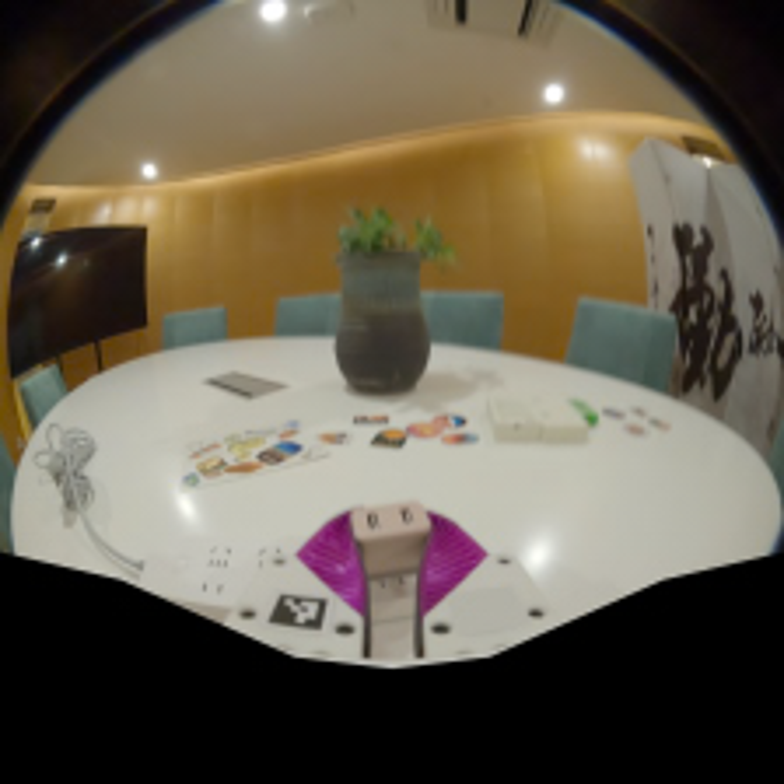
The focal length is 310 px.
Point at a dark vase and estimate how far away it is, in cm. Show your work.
Pixel: (383, 344)
Endpoints: (383, 253), (383, 390)
Size in pixels = 390 − 253 = 137 px
Actual size ≈ 26.0 cm
Depth = focal length × actual size ÷ size in pixels = 310 × 26.0 ÷ 137 = 58.8 cm
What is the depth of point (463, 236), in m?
2.396
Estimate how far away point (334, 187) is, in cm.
270.3
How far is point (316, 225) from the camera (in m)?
2.843
